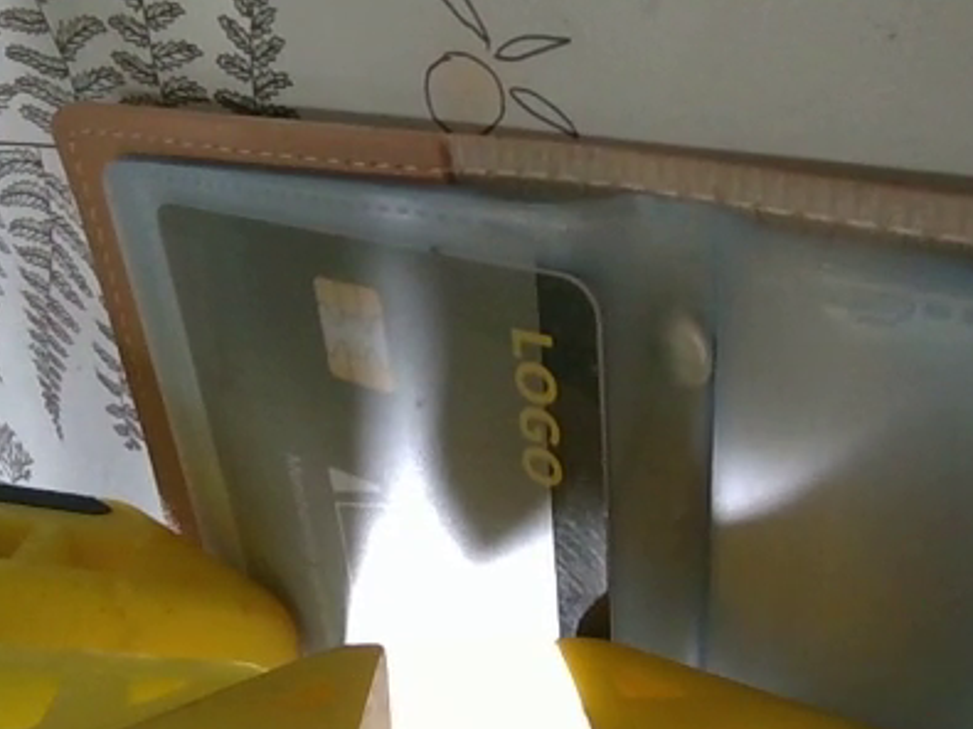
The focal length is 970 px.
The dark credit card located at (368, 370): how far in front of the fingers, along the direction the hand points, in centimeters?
That'd be 1.7 cm.
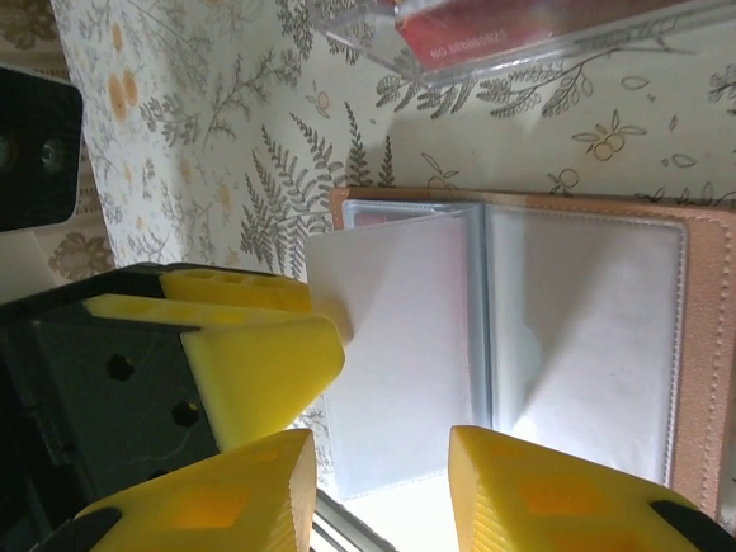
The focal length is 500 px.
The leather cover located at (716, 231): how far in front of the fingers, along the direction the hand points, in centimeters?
That'd be 3.5 cm.
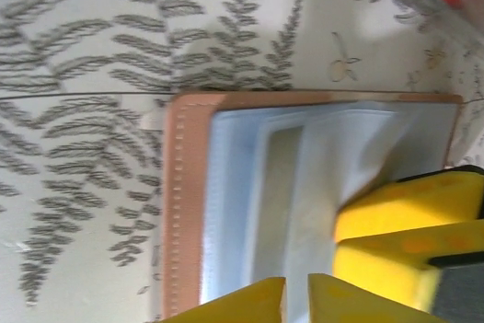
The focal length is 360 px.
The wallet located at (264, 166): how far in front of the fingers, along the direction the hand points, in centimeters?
That'd be 3.1 cm.
